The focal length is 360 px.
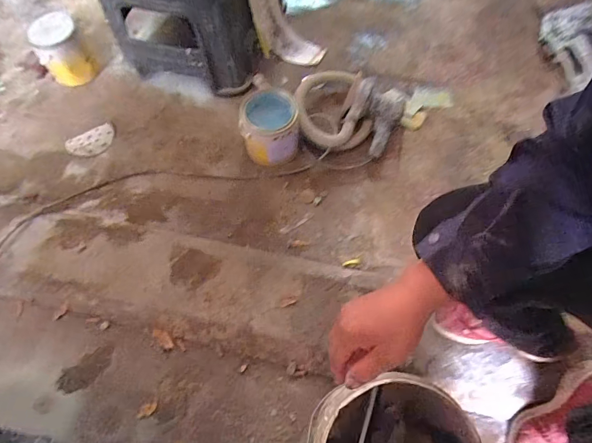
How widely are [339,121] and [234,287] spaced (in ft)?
1.899

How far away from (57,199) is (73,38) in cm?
55.7

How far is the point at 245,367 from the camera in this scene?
0.831 metres

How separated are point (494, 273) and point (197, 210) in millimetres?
804

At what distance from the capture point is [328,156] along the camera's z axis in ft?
3.449

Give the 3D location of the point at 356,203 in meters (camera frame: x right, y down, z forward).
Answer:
(0.174, -0.050, 1.015)

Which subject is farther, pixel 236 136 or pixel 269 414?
pixel 236 136

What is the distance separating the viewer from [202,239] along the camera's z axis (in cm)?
96.3

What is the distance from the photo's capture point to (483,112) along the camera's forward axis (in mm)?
1130

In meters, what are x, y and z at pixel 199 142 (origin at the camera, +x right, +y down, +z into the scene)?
(-0.302, -0.246, 1.111)

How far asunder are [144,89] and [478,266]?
1184mm

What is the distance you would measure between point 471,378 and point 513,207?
23.01 inches

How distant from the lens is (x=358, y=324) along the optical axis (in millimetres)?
420

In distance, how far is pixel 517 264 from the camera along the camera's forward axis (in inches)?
14.94

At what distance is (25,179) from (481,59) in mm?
1526

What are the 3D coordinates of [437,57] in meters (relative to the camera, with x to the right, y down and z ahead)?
(0.489, -0.570, 1.231)

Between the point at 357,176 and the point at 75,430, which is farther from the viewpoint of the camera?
the point at 357,176

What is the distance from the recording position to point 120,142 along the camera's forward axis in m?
1.139

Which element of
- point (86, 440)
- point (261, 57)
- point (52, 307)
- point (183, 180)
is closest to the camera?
point (86, 440)

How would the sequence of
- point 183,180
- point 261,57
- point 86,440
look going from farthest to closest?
1. point 261,57
2. point 183,180
3. point 86,440

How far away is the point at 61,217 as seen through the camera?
0.996 metres

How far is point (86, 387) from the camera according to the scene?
32.90 inches
